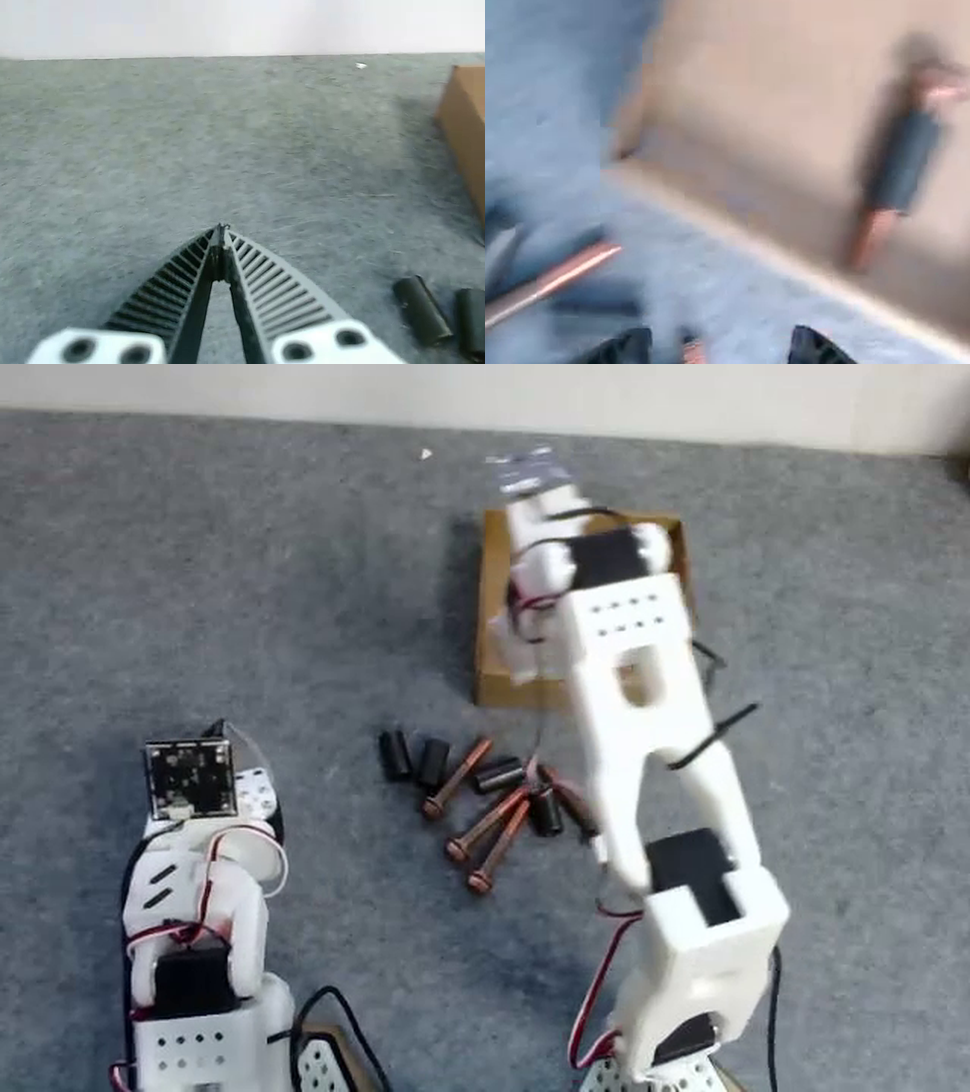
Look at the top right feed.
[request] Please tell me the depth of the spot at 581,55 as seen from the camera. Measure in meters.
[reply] Approximately 0.209 meters.
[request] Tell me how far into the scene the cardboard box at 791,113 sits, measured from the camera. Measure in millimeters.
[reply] Roughly 212 millimeters.
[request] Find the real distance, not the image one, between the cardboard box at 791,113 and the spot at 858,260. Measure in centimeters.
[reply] 5.8 centimeters or so.
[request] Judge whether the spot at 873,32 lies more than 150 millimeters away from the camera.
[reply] Yes.
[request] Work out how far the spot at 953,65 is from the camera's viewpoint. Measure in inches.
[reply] Approximately 8.5 inches.
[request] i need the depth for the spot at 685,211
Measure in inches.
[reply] Roughly 6.4 inches.
